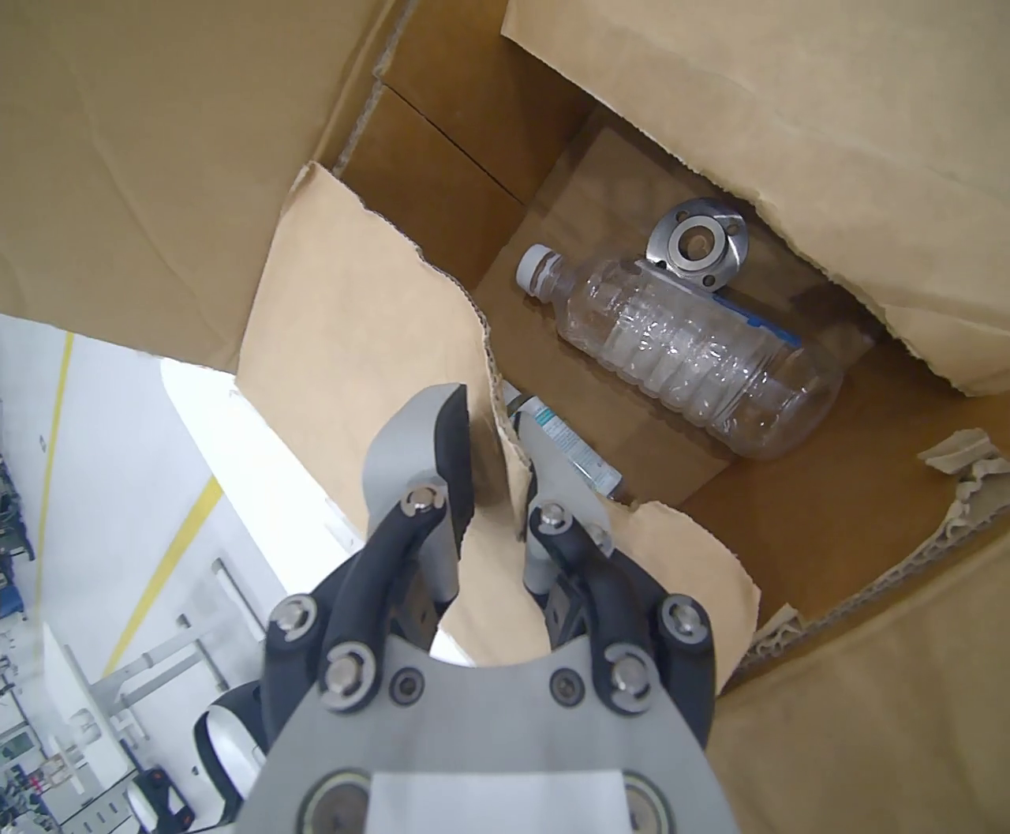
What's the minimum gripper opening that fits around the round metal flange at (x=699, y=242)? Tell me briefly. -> The round metal flange at (x=699, y=242) is roughly 55 millimetres across.
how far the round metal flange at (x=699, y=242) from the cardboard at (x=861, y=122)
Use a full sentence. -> Measured in 3D, the distance from the round metal flange at (x=699, y=242) to the cardboard at (x=861, y=122) is 131 millimetres.
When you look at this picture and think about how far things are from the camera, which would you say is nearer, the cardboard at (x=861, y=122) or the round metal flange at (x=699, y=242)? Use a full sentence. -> Checking the cardboard at (x=861, y=122) against the round metal flange at (x=699, y=242), the one with less depth is the cardboard.
